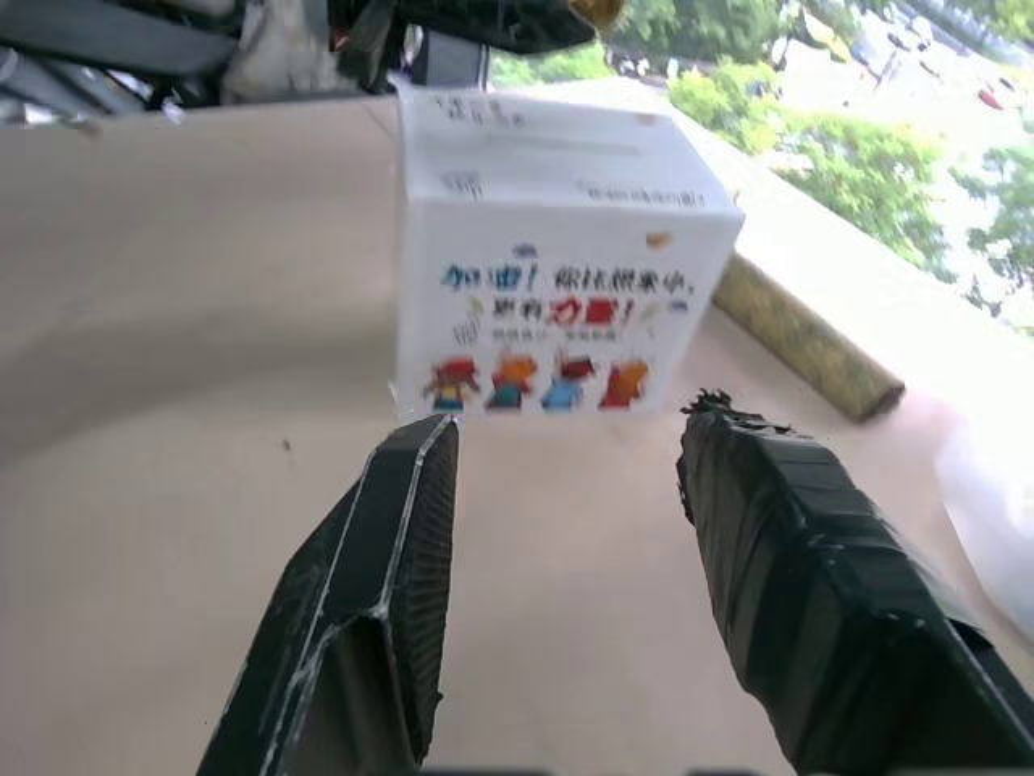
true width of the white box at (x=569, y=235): 0.17 metres
